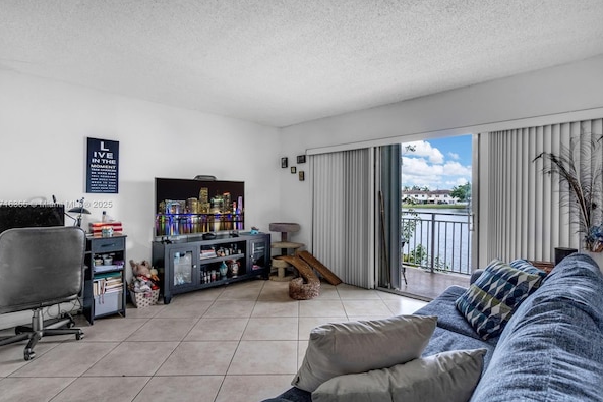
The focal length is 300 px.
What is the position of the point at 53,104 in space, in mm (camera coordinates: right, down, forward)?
(-2482, -966, 3054)

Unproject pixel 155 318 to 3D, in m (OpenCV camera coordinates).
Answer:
(-1.47, 1.18, 3.02)

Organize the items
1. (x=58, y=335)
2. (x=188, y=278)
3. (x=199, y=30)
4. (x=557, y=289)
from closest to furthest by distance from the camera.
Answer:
(x=557, y=289), (x=199, y=30), (x=58, y=335), (x=188, y=278)

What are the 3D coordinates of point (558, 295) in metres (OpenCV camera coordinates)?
(0.82, 0.30, 0.93)

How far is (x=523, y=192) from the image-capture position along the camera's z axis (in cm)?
277

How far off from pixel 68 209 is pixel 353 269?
3.38 meters

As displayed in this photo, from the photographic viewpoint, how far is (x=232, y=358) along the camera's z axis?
87.4 inches

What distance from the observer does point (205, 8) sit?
1917 millimetres

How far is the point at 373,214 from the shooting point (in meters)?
3.96

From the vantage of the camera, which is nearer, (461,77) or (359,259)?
(461,77)

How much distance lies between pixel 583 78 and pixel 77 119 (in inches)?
188

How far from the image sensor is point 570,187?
2.52 meters

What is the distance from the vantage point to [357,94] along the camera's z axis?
3.43 meters

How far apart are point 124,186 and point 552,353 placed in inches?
154

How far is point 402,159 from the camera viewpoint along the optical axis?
382 cm

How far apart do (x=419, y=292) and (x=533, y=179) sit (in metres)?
1.81

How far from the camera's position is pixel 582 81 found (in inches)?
98.0

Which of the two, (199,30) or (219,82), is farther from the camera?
(219,82)

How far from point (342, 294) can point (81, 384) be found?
2620 millimetres

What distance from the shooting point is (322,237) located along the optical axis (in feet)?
14.9

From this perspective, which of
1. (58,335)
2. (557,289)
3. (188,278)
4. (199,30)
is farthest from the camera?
(188,278)

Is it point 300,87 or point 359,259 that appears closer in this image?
point 300,87

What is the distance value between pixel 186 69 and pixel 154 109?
1.21 meters
